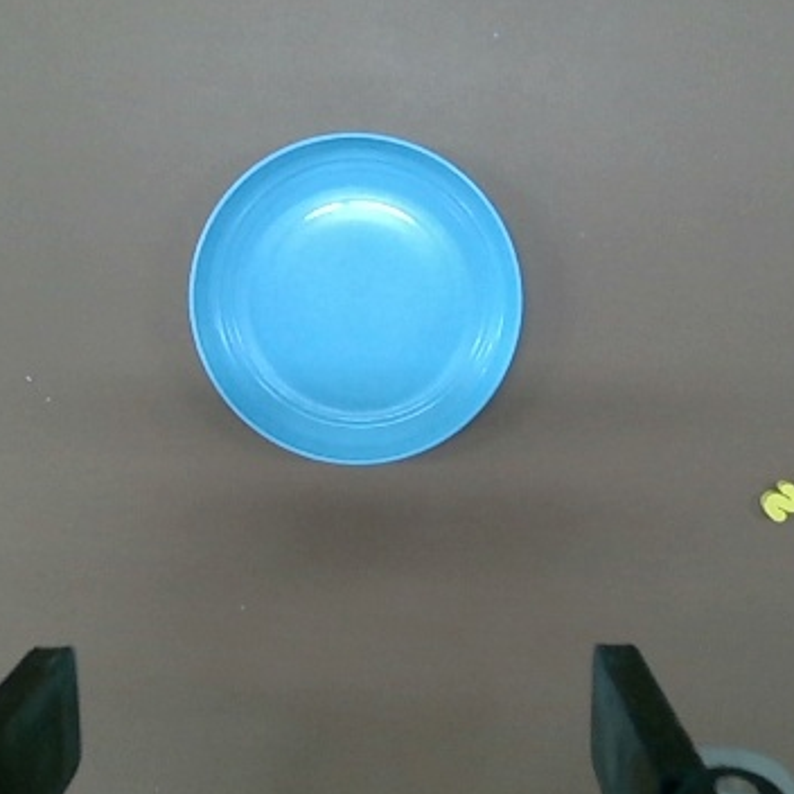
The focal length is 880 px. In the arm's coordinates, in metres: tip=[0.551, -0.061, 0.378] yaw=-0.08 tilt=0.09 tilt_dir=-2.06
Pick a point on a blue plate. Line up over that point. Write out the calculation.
Blue plate: at (357, 274)
Going straight down, the gripper lands at: (398, 329)
Gap right in the picture ≈ -0.025 m
Gap up in the picture ≈ 0.034 m
Picture right, in the arm's axes = (cos(yaw), sin(yaw)) = (cos(-0.08), sin(-0.08)) = (0.997, -0.080)
Picture up, in the arm's axes = (-sin(yaw), cos(yaw)) = (0.080, 0.997)
Move = gap right × picture right + gap up × picture up = -0.025 × (0.997, -0.080) + 0.034 × (0.080, 0.997) = (-0.022, 0.036) m
Target = tip + move = (0.551, -0.061) + (-0.022, 0.036) = (0.529, -0.025) m
Length of the move = √((-0.022)² + 0.036²) = 0.042 m
Lined up before the move (within 0.02 m)? 0.042 ≥ 0.02, so no
